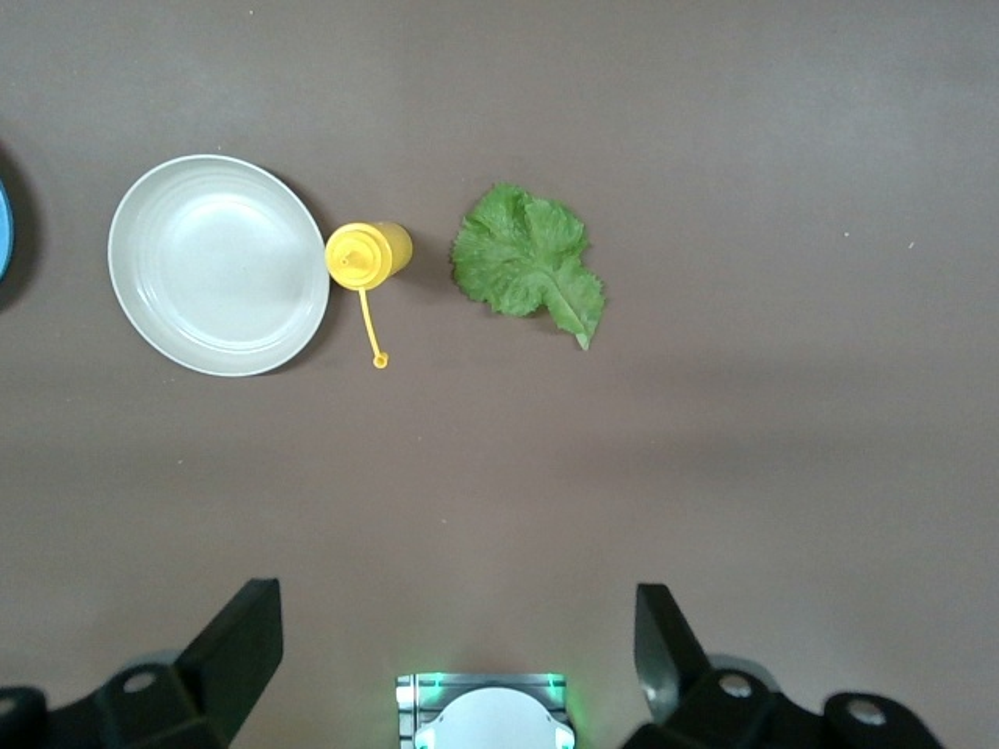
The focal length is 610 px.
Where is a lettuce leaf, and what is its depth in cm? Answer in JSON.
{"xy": [528, 269], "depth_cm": 55.6}
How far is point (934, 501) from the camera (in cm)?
64.0
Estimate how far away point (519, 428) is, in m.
0.611
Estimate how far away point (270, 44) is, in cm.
51.4
